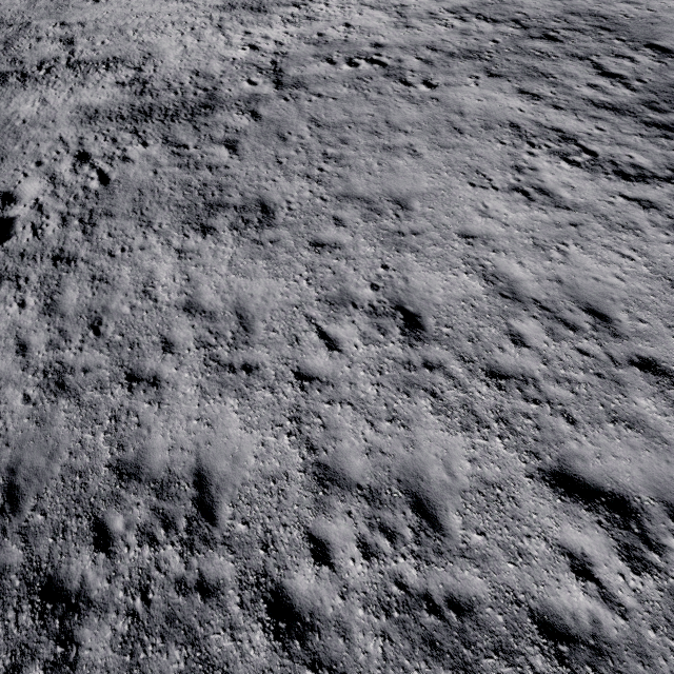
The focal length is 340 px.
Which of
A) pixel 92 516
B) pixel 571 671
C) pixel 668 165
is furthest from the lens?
pixel 668 165

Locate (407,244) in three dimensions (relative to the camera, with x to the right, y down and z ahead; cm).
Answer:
(192, -253, 924)

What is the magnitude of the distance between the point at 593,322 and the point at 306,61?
1645 cm

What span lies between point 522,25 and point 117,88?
62.6ft

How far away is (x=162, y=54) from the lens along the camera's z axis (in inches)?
707

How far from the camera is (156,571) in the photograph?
5.93 meters

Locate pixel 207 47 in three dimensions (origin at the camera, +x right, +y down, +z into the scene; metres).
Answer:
(-6.78, -15.19, 17.70)

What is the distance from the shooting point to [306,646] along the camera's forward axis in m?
5.14

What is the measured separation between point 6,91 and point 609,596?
29814mm

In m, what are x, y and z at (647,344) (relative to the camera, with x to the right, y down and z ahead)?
(6.47, 0.16, 7.04)

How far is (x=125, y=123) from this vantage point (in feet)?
47.7

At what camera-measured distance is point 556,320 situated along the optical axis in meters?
7.57

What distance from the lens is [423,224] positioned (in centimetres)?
955

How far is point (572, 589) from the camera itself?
5148mm

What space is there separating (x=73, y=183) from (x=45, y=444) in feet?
33.7

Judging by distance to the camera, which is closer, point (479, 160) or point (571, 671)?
point (571, 671)

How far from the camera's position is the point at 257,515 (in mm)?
6195

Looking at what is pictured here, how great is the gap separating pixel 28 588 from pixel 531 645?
8348 millimetres

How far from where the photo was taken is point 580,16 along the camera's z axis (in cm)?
1481

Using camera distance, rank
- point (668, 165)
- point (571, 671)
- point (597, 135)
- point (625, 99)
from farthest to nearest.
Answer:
point (625, 99)
point (597, 135)
point (668, 165)
point (571, 671)

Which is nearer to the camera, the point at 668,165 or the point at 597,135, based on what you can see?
the point at 668,165

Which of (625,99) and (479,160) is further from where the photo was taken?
(625,99)

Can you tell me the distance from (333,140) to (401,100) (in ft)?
11.2
